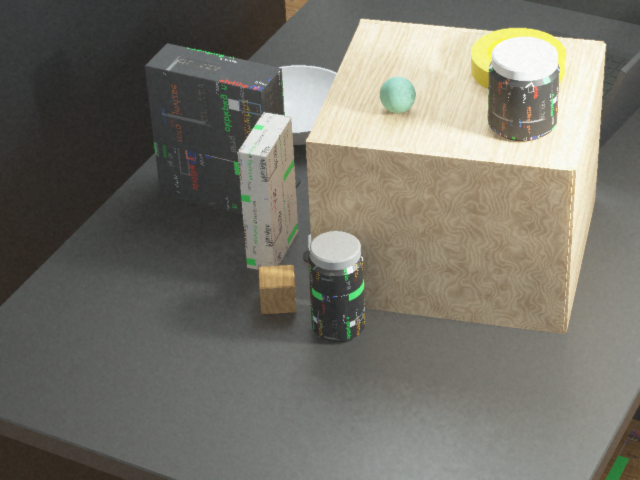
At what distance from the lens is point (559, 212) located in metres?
2.00

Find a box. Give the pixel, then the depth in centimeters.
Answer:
[206, 120], 225.6 centimeters

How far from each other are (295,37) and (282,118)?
20.72 inches

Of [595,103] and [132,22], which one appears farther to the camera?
[132,22]

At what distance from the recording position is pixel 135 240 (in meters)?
2.29

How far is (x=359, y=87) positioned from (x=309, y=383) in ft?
1.19

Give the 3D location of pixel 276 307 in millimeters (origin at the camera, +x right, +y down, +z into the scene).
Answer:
(-53, 83, 2156)

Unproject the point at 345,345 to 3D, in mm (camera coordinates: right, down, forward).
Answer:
(31, 127, 2111)

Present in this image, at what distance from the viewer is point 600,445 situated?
1.96 metres

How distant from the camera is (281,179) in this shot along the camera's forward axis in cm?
219.0

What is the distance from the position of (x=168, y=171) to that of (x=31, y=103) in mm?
215

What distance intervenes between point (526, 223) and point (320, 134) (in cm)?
26.0

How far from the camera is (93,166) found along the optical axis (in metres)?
2.57

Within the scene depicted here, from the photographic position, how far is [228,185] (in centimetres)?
230.7

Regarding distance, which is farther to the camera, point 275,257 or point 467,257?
point 275,257

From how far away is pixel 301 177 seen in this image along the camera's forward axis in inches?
94.12

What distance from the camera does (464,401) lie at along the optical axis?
202.5 cm

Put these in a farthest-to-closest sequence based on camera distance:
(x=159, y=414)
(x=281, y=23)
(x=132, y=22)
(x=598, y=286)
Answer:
(x=281, y=23) > (x=132, y=22) > (x=598, y=286) > (x=159, y=414)
